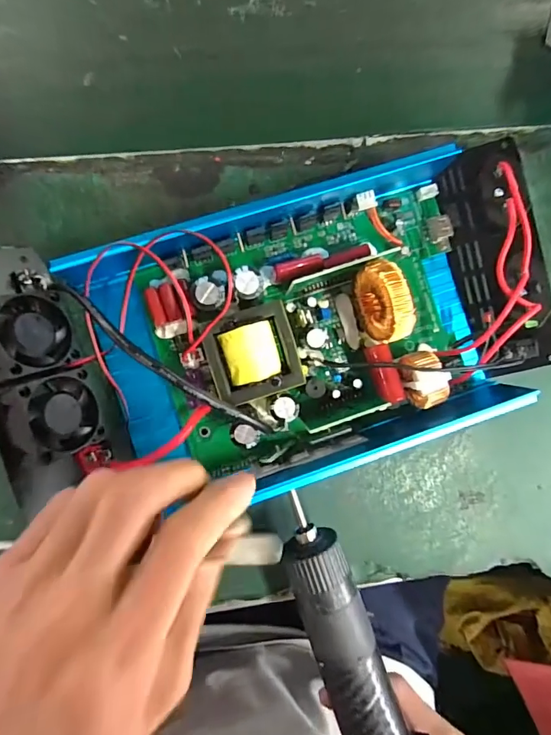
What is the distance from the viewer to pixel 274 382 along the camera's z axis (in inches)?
8.73

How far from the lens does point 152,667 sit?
0.146 meters

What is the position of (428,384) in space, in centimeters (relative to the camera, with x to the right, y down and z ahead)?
(8.1, 0.8, 23.0)

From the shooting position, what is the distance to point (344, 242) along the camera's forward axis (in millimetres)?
252

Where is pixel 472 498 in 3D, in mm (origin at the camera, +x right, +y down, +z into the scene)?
(127, 83, 288)

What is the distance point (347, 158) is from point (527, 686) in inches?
41.84

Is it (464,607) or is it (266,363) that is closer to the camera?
(266,363)

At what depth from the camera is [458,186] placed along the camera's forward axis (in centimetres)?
26.5

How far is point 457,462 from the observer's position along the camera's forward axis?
0.937 feet

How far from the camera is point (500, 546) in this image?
29.2 cm

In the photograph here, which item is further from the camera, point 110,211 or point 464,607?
point 464,607

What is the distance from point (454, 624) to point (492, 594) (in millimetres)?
107

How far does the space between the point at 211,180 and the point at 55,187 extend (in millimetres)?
93

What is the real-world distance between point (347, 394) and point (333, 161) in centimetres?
14.8

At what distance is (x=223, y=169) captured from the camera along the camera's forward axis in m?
0.257

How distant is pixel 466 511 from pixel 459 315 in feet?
0.415

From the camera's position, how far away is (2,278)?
221 mm

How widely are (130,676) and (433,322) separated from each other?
0.222 metres

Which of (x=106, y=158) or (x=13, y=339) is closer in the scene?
(x=13, y=339)

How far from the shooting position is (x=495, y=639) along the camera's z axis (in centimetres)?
95.2

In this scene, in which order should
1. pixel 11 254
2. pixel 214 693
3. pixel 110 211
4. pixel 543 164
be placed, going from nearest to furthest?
pixel 11 254
pixel 110 211
pixel 543 164
pixel 214 693

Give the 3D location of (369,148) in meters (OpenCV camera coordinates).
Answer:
(0.060, -0.142, 0.268)

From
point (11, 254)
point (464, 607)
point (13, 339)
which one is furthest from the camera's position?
point (464, 607)
